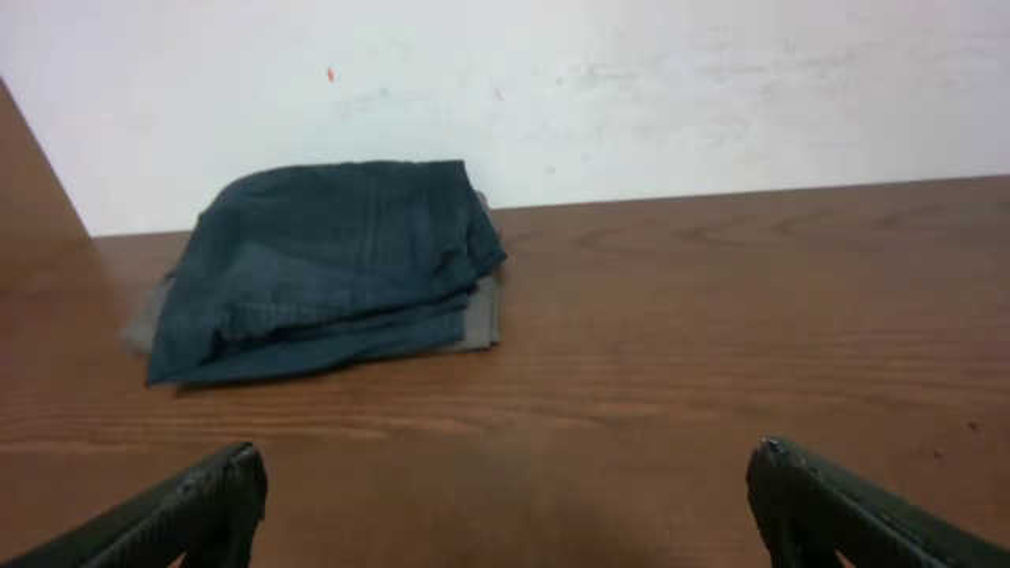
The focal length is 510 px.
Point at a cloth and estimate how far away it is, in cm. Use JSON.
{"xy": [338, 254], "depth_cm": 42.6}
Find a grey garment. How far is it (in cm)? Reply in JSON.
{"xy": [482, 333], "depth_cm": 38.6}
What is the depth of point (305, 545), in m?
0.265
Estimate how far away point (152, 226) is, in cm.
62.1
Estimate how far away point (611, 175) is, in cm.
58.3
